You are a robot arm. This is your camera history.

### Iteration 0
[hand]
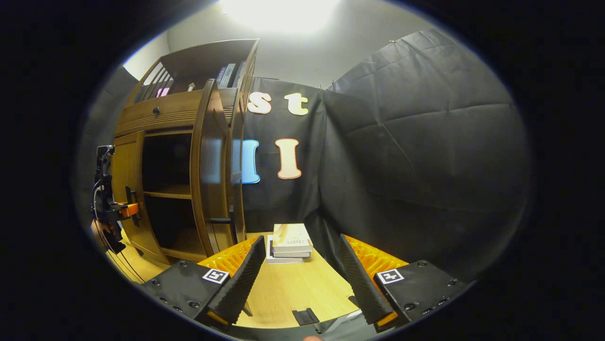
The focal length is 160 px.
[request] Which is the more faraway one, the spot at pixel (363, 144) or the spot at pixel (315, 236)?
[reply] spot at pixel (315, 236)
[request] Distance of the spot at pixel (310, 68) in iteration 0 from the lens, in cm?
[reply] 123
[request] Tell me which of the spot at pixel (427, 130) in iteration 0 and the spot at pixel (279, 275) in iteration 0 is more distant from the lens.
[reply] spot at pixel (279, 275) in iteration 0

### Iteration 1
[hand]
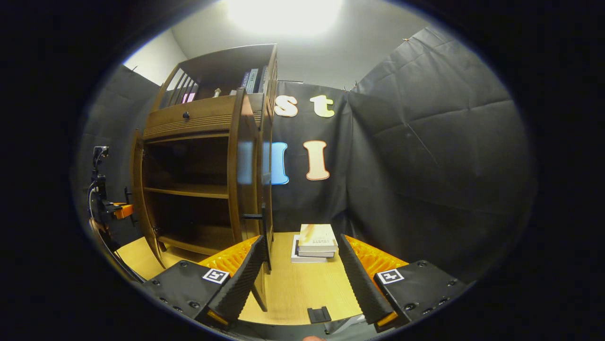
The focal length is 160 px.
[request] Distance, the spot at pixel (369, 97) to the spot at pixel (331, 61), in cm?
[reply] 86
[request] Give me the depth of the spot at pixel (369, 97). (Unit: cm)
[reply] 86
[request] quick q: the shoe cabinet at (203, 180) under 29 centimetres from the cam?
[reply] no

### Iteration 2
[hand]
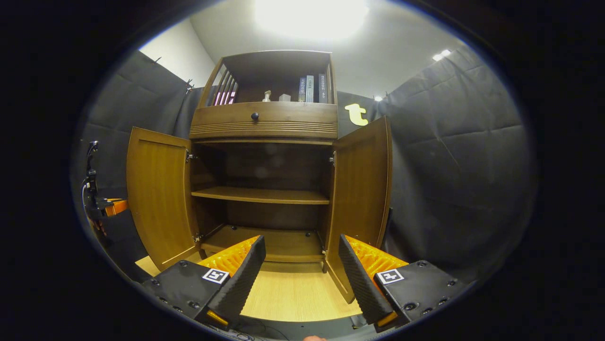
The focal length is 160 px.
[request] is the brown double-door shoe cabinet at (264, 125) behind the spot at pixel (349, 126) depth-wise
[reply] no
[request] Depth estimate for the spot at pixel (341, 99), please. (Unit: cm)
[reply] 125
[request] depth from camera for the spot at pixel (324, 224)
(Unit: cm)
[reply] 60
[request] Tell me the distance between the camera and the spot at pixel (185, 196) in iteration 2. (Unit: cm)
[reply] 42
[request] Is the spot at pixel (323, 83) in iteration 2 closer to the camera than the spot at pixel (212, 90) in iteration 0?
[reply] no
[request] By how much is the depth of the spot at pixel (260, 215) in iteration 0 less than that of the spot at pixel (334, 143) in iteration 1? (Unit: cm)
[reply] 17
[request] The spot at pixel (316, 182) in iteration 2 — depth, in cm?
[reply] 81
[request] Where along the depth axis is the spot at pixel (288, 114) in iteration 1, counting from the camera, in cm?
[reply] 110
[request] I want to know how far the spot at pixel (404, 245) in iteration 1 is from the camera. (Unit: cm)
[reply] 55
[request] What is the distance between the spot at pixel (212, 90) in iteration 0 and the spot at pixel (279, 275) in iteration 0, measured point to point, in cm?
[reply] 69
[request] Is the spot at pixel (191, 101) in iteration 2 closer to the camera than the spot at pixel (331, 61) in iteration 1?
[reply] yes
